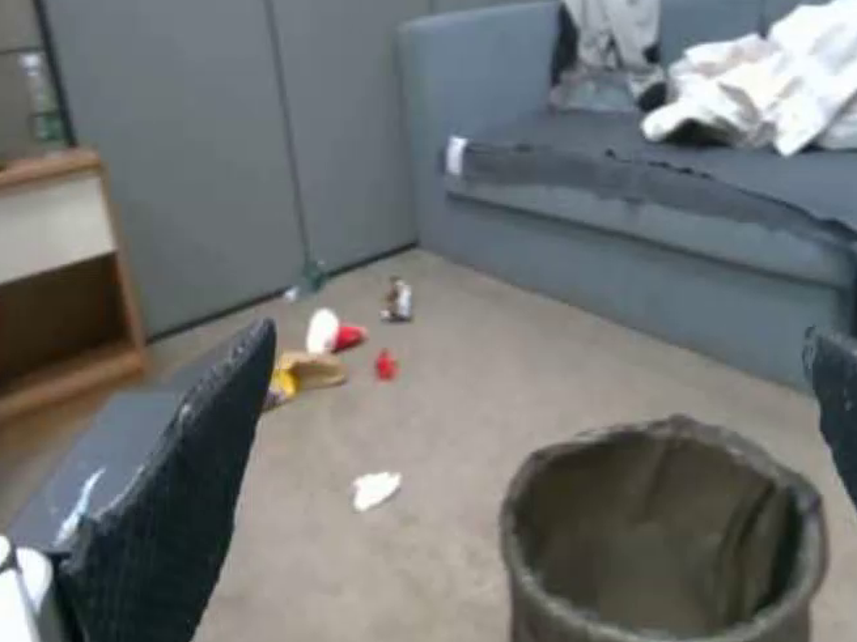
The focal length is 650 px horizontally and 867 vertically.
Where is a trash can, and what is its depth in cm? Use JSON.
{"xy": [664, 611], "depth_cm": 64.2}
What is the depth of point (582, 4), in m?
2.034
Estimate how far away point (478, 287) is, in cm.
181.6
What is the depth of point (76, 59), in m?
1.536
